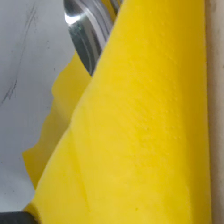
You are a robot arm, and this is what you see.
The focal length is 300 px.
How much further from the lens than the surface at (x=183, y=192) is the surface at (x=24, y=32)? No need to be exact. Tell me briefly. Around 0.15m deeper.
Give the depth of the napkin seen at (x=142, y=162) relative to the camera. No need to be exact. Tell me briefly. Maybe 0.11m.
How far does the surface at (x=124, y=89) lie from the point of view of this shot? No need to be exact. Tell me briefly. Around 0.11m.
From where this photo was taken, how far away is the surface at (x=141, y=209)? No need to be exact. Answer in a sentence. I'd estimate 0.12m.
